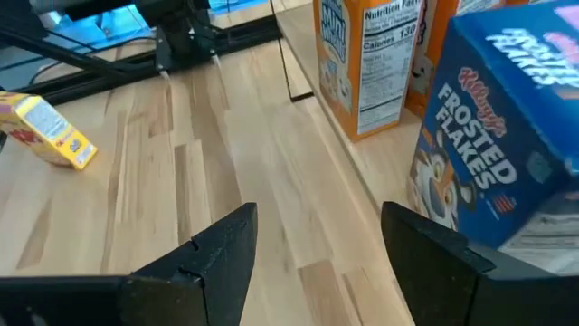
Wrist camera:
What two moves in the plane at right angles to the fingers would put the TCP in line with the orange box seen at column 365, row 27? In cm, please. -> 2.7 cm to the right, then 6.9 cm up
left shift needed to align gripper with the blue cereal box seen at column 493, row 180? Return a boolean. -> False
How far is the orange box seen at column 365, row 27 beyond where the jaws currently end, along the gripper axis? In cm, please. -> 7.9 cm
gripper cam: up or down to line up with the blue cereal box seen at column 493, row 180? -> Up
